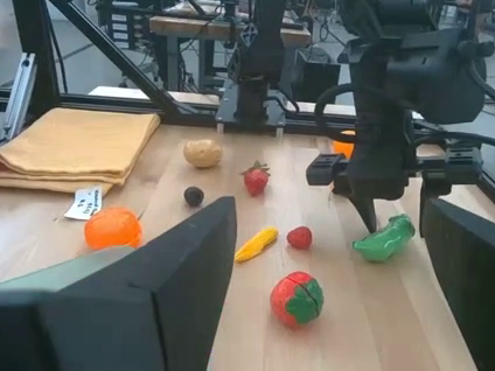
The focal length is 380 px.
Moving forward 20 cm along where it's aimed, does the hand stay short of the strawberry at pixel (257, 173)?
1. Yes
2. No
1
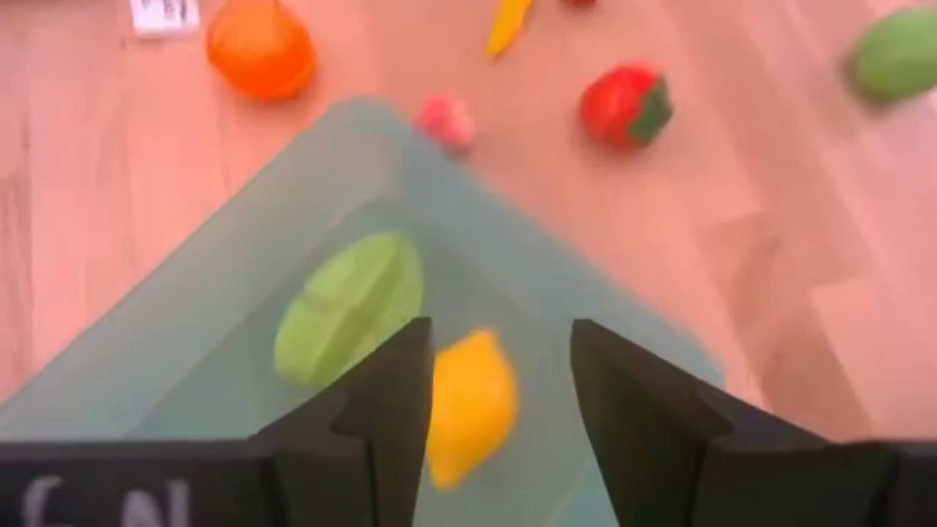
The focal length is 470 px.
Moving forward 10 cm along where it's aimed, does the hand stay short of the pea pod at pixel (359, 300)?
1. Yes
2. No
2
